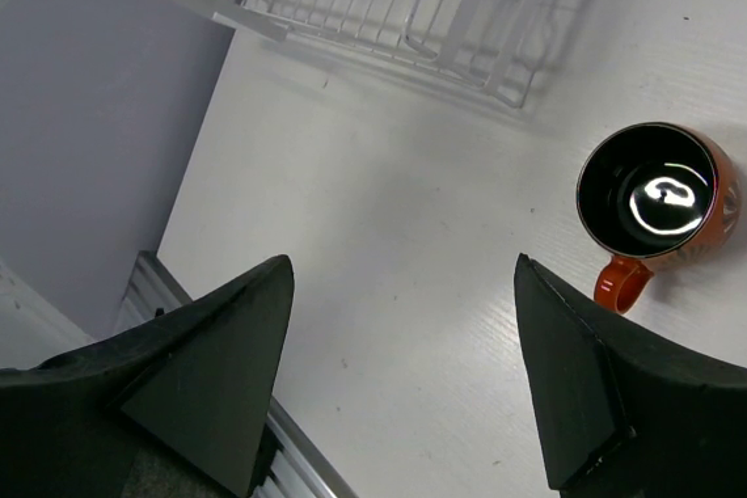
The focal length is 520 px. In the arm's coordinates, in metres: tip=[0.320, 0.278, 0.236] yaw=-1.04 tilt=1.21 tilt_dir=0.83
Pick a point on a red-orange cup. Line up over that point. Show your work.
Red-orange cup: pixel (658, 185)
Going straight down, the gripper lands at: (639, 299)
Error right in the image ≈ 0.023 m
Error up in the image ≈ 0.064 m
Image right, in the arm's axes = (cos(yaw), sin(yaw)) = (cos(-1.04), sin(-1.04)) = (0.506, -0.862)
Image up, in the arm's axes = (-sin(yaw), cos(yaw)) = (0.862, 0.506)
Move = error right × image right + error up × image up = 0.023 × (0.506, -0.862) + 0.064 × (0.862, 0.506) = (0.067, 0.013) m
Target = tip + move = (0.320, 0.278) + (0.067, 0.013) = (0.387, 0.291) m
Length of the move = √(0.067² + 0.013²) = 0.068 m
Already lined up (within 0.02 m)? 0.068 ≥ 0.02, so no
